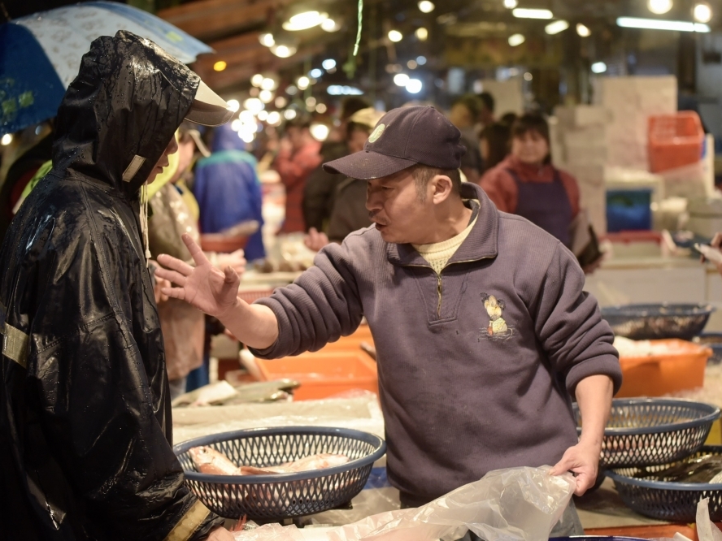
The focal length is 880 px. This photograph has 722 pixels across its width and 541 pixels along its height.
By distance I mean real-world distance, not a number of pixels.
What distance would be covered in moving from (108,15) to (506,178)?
3744 mm

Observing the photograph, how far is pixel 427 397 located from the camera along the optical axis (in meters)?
2.67

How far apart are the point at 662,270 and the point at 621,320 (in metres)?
4.21

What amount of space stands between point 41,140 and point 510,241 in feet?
7.88

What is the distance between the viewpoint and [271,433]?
3113mm

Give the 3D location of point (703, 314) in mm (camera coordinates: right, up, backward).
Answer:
(1925, -249, -4931)

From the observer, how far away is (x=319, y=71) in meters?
30.1

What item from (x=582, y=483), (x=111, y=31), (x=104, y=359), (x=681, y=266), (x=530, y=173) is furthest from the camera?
(x=681, y=266)

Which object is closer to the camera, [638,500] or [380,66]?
[638,500]

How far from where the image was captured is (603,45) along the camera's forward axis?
57.4ft

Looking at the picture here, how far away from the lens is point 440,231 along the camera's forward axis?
2.81 metres

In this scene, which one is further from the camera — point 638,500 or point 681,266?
point 681,266

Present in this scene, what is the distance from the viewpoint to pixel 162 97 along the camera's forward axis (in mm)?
2161

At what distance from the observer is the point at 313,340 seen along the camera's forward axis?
293 centimetres

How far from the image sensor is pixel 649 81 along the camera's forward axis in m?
12.1

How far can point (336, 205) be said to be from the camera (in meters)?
5.96

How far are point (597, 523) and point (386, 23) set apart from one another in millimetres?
14503

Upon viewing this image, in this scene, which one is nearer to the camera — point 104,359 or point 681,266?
point 104,359

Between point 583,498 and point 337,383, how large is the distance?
1.51 metres

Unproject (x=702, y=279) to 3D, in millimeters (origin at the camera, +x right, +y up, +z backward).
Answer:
(3464, -87, -8895)

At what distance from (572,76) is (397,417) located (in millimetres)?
17212

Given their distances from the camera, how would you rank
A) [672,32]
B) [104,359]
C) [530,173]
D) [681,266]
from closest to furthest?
[104,359]
[530,173]
[681,266]
[672,32]

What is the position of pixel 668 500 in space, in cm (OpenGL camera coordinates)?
(98, -73, -279)
